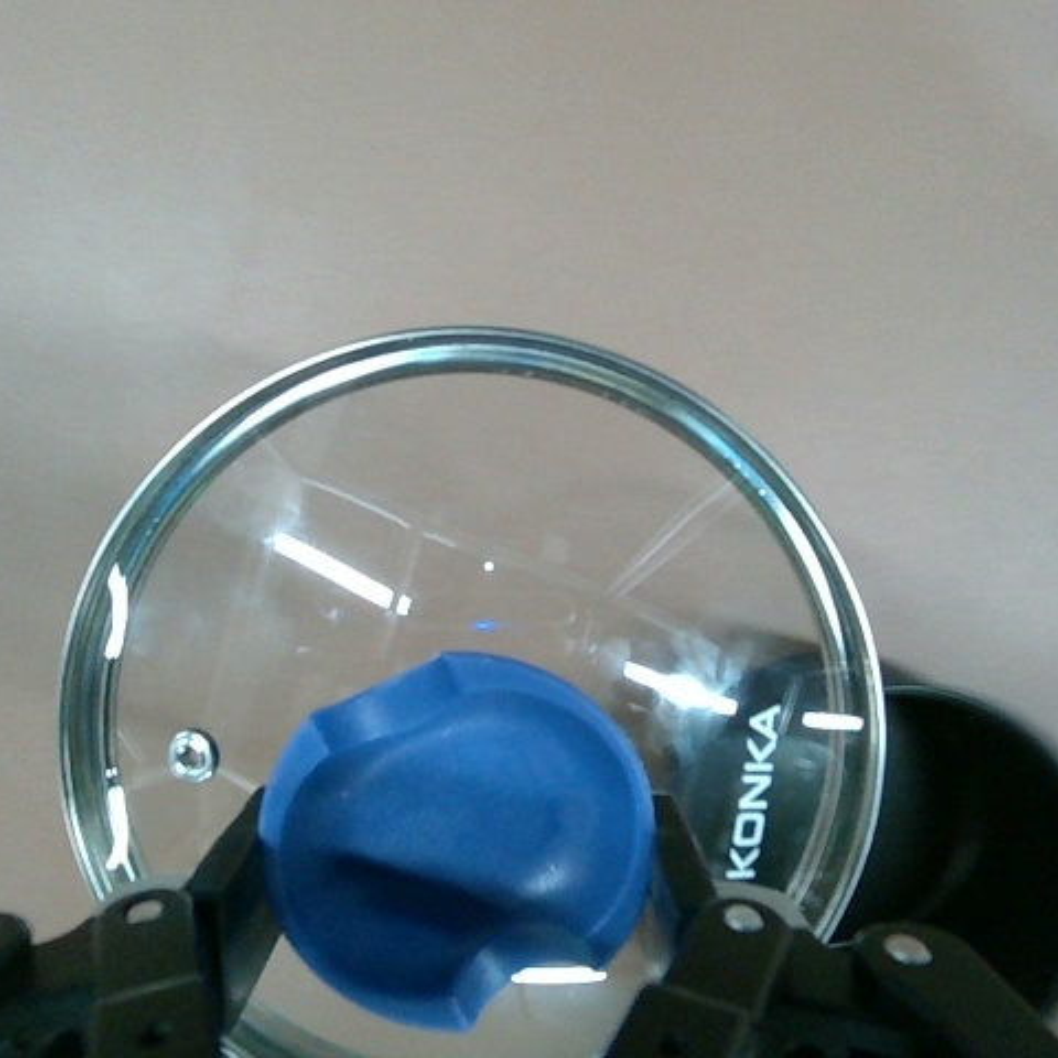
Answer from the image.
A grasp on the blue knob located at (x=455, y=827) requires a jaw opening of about 57 millimeters.
